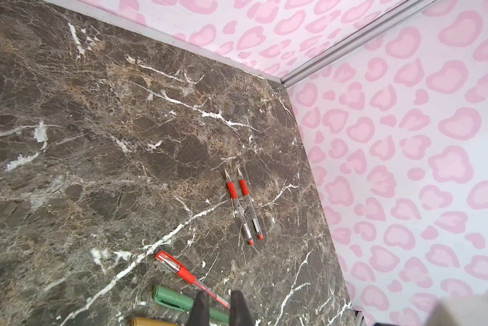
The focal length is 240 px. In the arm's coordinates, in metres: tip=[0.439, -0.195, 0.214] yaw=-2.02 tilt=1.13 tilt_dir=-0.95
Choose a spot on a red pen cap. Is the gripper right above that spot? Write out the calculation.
Red pen cap: at (164, 257)
Going straight down, the gripper lands at: (64, 295)
Gap right in the picture ≈ 0.099 m
Gap up in the picture ≈ 0.038 m
Picture right, in the arm's axes = (cos(yaw), sin(yaw)) = (cos(-2.02), sin(-2.02)) = (-0.434, -0.901)
Picture up, in the arm's axes = (-sin(yaw), cos(yaw)) = (0.901, -0.434)
Move = gap right × picture right + gap up × picture up = 0.099 × (-0.434, -0.901) + 0.038 × (0.901, -0.434) = (-0.009, -0.106) m
Goal = tip + move = (0.439, -0.195) + (-0.009, -0.106) = (0.430, -0.301) m
Length of the move = √((-0.009)² + (-0.106)²) = 0.106 m
Lined up (within 0.02 m)? 0.106 ≥ 0.02, so no
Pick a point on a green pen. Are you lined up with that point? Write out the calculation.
Green pen: at (167, 297)
Going straight down, the gripper lands at: (64, 295)
Gap right in the picture ≈ 0.107 m
Gap up in the picture ≈ -0.004 m
Picture right, in the arm's axes = (cos(yaw), sin(yaw)) = (cos(-2.02), sin(-2.02)) = (-0.434, -0.901)
Picture up, in the arm's axes = (-sin(yaw), cos(yaw)) = (0.901, -0.434)
Move = gap right × picture right + gap up × picture up = 0.107 × (-0.434, -0.901) + (-0.004) × (0.901, -0.434) = (-0.050, -0.095) m
Goal = tip + move = (0.439, -0.195) + (-0.050, -0.095) = (0.389, -0.290) m
Length of the move = √((-0.050)² + (-0.095)²) = 0.107 m
Lined up (within 0.02 m)? 0.107 ≥ 0.02, so no
